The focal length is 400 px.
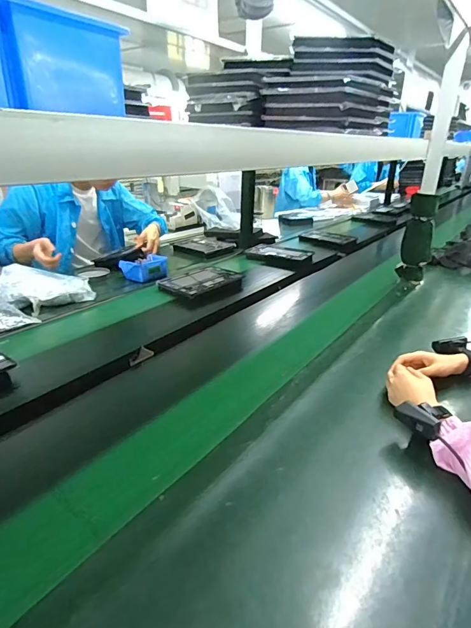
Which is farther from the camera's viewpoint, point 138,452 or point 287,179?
point 287,179

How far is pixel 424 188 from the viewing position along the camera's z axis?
1.222 metres

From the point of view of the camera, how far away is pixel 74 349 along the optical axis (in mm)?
1241

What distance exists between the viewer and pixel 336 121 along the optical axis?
0.906 meters

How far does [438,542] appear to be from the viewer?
1.650 feet

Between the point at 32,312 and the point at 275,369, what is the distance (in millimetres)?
646

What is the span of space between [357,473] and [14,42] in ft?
2.483

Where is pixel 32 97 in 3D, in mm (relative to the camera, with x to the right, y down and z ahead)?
(-278, -295, 542)

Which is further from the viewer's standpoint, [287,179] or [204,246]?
[287,179]

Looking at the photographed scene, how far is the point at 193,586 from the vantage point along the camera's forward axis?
435mm

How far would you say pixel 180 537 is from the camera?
1.578 feet

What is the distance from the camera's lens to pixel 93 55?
593mm

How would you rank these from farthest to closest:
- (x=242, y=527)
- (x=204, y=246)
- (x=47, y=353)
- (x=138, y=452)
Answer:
(x=204, y=246) > (x=47, y=353) > (x=138, y=452) > (x=242, y=527)

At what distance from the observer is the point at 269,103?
1.008m

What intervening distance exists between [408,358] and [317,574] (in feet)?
1.568

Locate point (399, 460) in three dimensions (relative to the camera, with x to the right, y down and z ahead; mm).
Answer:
(262, 234, 635)

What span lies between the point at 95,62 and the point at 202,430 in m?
0.607

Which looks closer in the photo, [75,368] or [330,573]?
[330,573]

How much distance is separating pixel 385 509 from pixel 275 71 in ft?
3.530

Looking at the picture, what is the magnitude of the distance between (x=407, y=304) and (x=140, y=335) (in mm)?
915

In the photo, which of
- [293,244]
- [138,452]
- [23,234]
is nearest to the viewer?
[138,452]

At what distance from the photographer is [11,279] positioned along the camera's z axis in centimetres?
105.5

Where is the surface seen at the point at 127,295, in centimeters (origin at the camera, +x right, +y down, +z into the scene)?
(-32.7, -5.5, 120.1)
